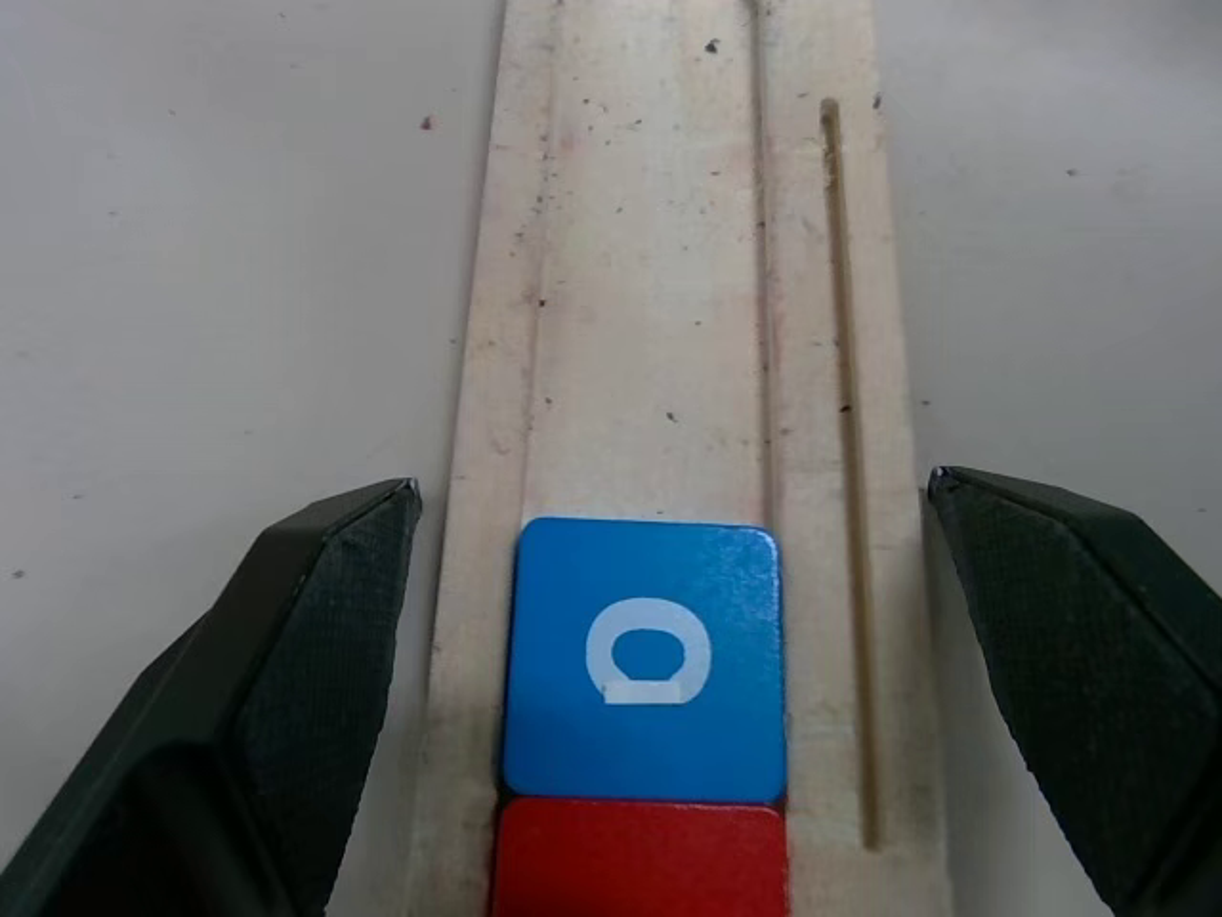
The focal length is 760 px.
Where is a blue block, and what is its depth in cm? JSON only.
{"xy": [646, 677], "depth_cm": 8.8}
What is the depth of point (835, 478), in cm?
10.4
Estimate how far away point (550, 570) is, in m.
0.09
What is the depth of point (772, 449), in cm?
10.5
